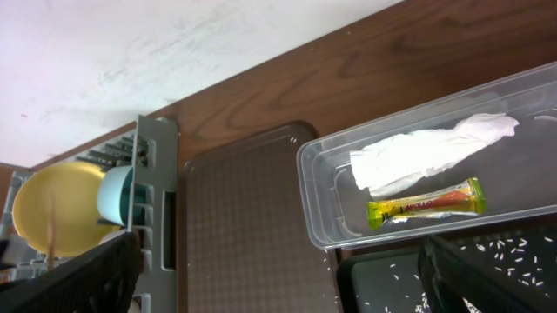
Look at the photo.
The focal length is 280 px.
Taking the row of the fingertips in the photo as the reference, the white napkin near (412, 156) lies above it.
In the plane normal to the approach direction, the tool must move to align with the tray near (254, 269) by 37mm left and 286mm down.
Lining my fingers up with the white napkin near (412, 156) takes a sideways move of 175mm right.
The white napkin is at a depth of 364mm.
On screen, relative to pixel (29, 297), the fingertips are higher.
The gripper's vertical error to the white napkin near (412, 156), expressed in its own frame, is 81mm down.
